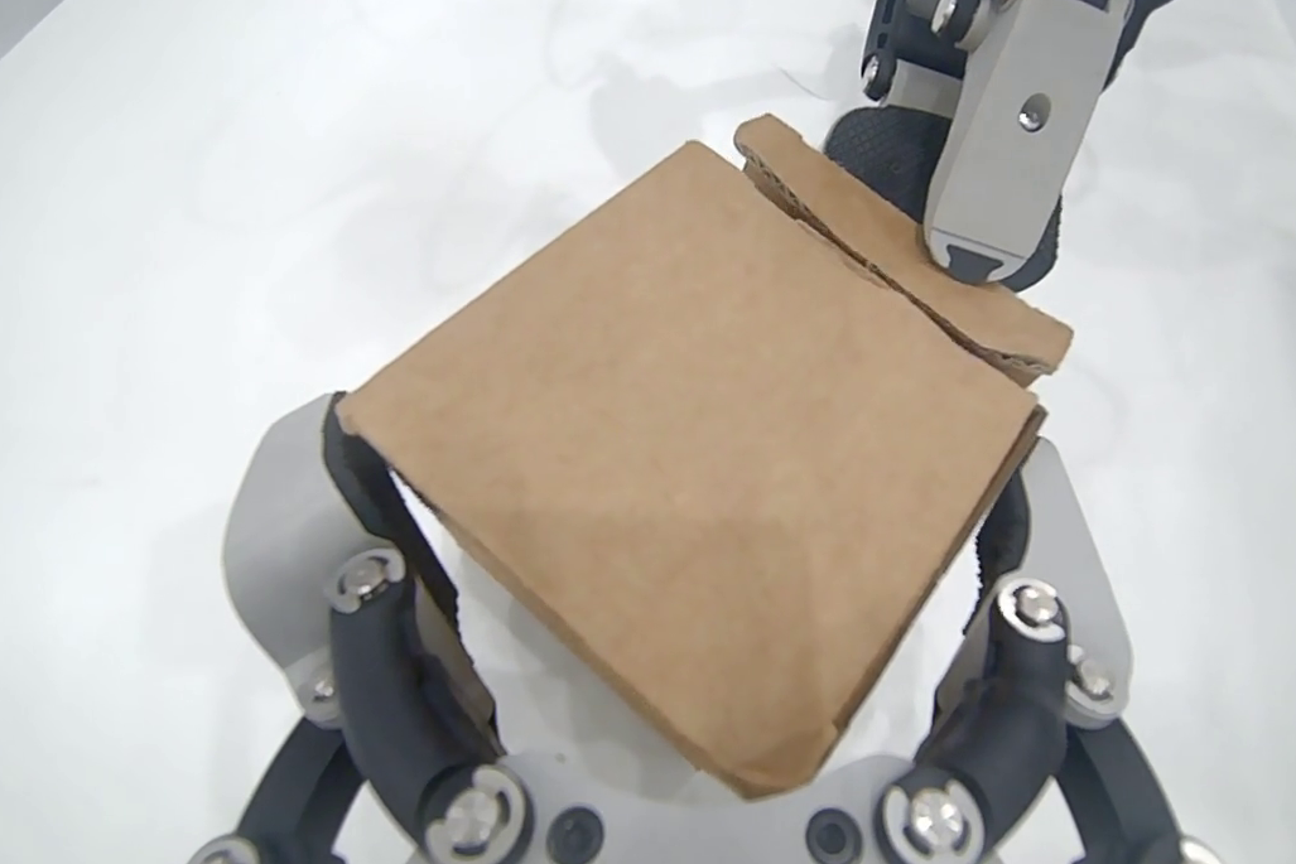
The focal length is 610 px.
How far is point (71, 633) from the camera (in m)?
0.130
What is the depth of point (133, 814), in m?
0.117
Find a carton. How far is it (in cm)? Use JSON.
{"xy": [698, 491], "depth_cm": 8.4}
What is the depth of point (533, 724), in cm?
13.9
